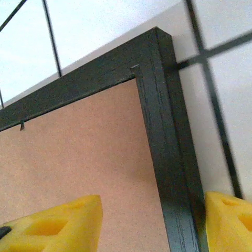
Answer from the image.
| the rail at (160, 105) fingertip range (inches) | 2 |
